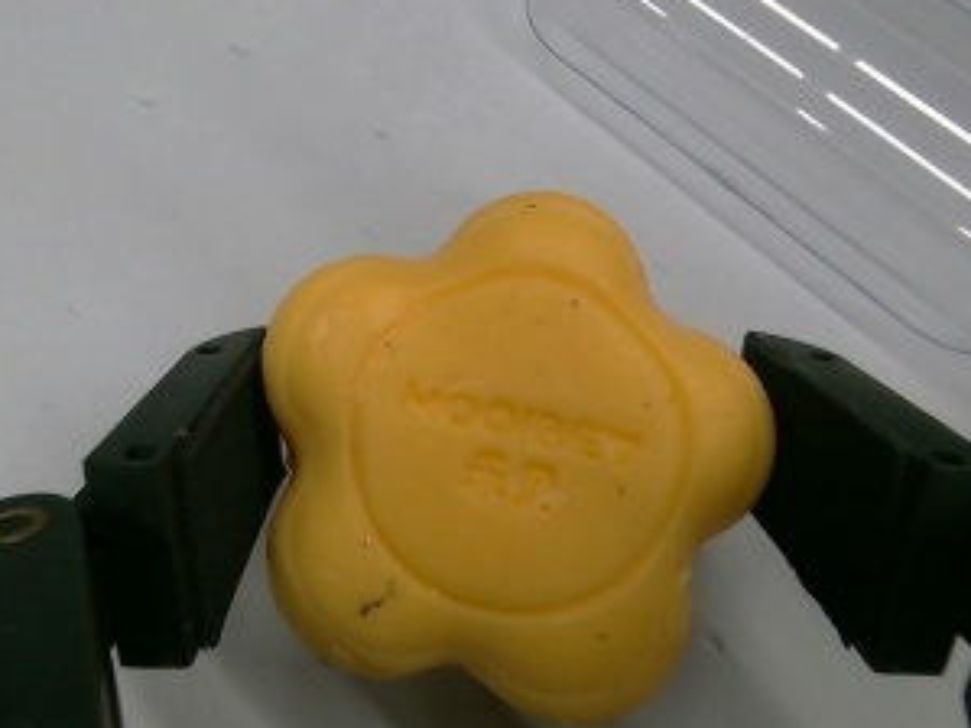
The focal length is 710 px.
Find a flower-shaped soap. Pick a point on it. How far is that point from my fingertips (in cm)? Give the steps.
Where the fingertips would meet: at (499, 391), depth ≈ 11.2 cm
Flower-shaped soap: at (527, 430), depth ≈ 8.0 cm
Ahead = object depth − fingertip depth = 8.0 − 11.2 = -3.2 cm
Right of the fingertips ≈ 0.1 cm
Down from the fingertips ≈ 0.2 cm
Straight-line distance = √(ahead² + right² + down²) = √((-3.2)² + 0.1² + 0.2²) = 3.2 cm
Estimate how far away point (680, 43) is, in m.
0.155
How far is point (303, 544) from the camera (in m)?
0.079
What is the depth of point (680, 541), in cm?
6.6
